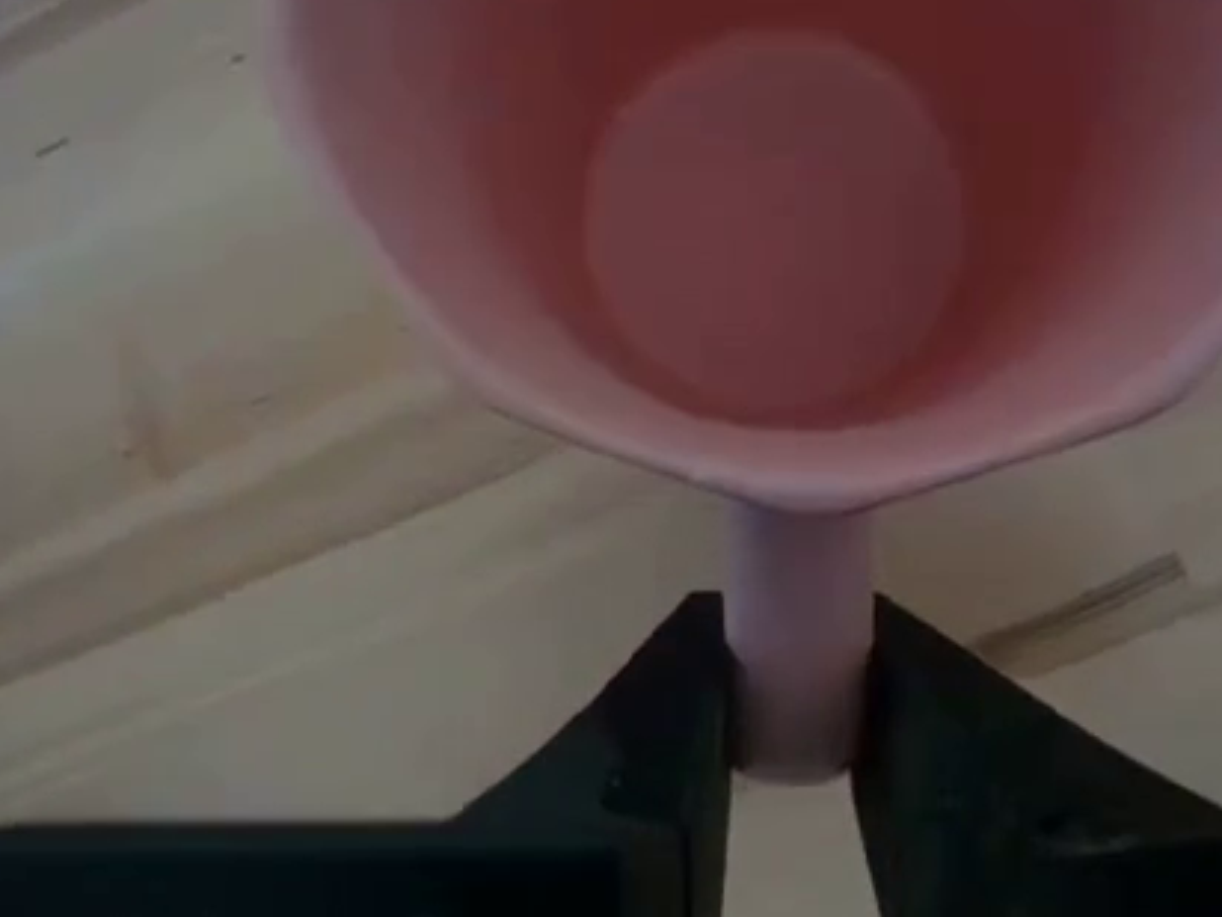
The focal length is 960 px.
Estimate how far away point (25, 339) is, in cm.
18.3
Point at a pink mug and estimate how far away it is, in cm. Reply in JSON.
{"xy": [834, 209], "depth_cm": 12.8}
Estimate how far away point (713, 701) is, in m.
0.078
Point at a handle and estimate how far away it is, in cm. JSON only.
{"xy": [802, 553], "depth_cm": 8.8}
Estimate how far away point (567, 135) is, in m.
0.118
